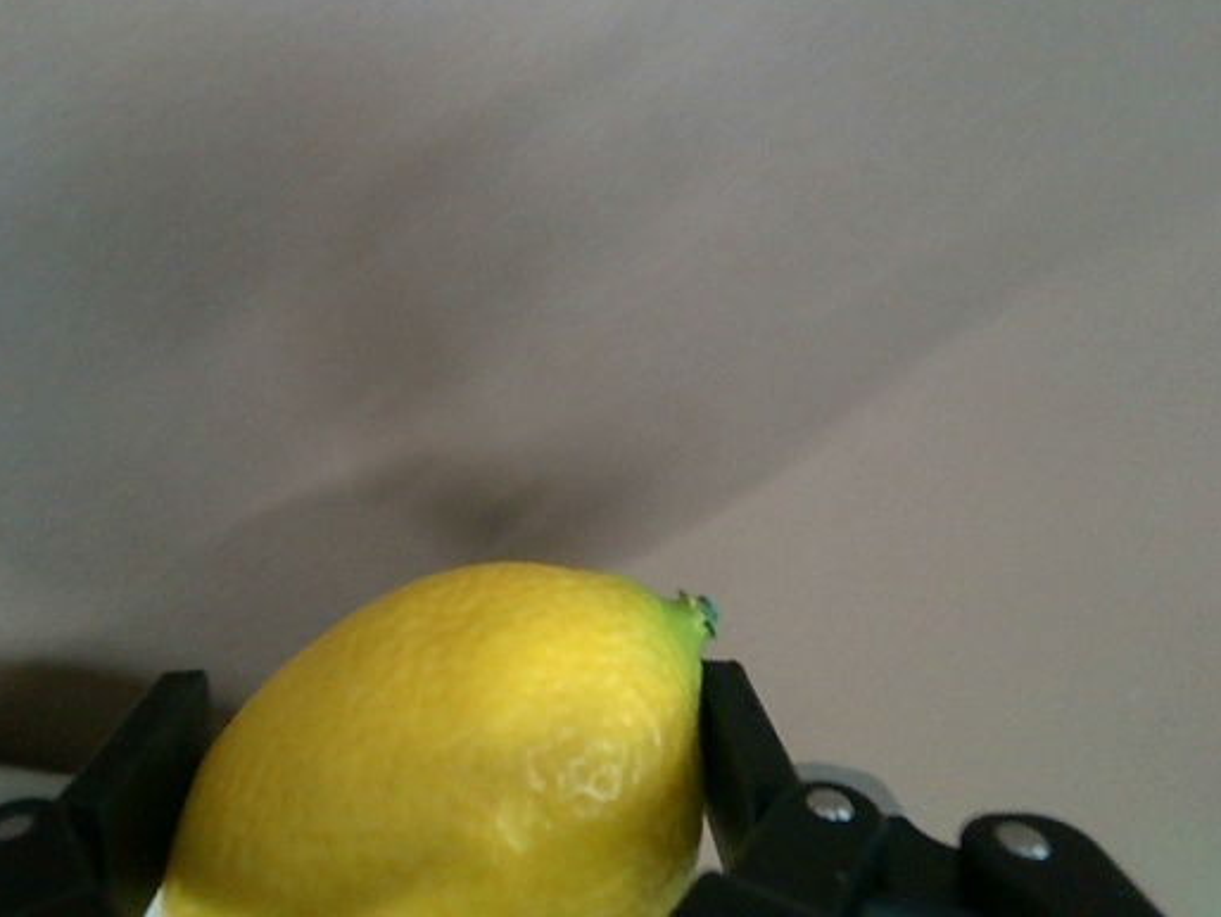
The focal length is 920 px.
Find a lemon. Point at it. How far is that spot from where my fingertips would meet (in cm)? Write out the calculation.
Where the fingertips would meet: pixel (453, 685), depth: about 16.4 cm
Lemon: pixel (478, 749), depth: about 11.6 cm
Ahead = object depth - fingertip depth = 11.6 - 16.4 = -4.8 cm
Right of the fingertips: about 0.6 cm
Down from the fingertips: about -0.9 cm
Straight-line distance = sqrt(ahead^2 + right^2 + down^2) = sqrt((-4.8)^2 + 0.6^2 + (-0.9)^2) = 4.9 cm
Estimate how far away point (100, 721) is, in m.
0.215
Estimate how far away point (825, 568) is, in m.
0.231
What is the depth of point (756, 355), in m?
0.202
